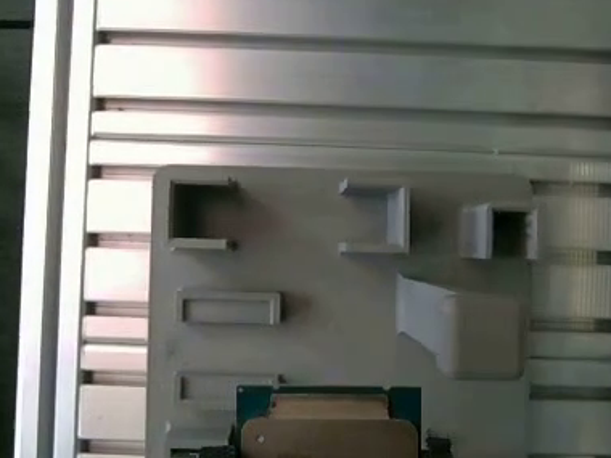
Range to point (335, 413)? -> The depth is 155mm.
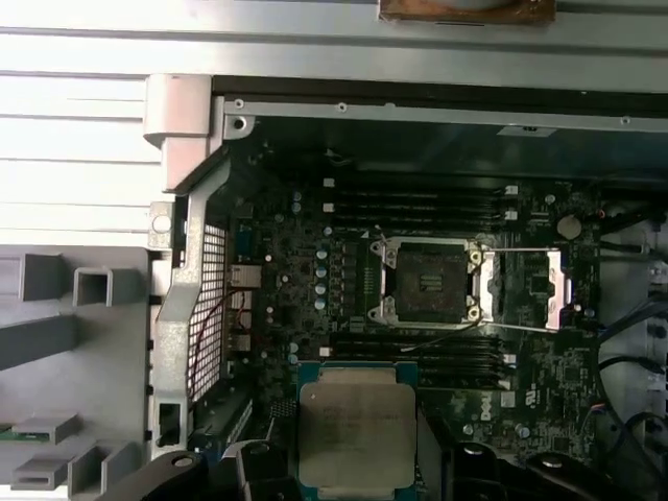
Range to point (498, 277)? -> The depth is 342mm.
